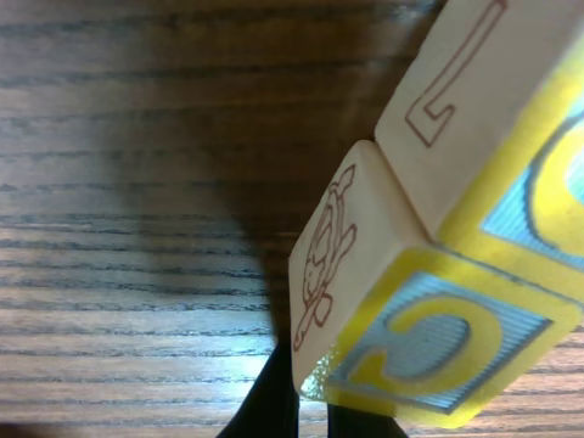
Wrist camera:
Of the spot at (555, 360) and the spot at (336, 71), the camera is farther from the spot at (555, 360).
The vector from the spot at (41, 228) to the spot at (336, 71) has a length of 6.0 centimeters.
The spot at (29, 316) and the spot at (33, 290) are 0.8 centimeters apart.
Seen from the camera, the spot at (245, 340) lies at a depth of 9.2 centimeters.
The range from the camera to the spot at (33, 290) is 8.2 centimeters.
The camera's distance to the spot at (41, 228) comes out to 7.4 centimeters.
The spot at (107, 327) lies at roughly 8.9 centimeters from the camera.
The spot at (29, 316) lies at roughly 8.6 centimeters from the camera.
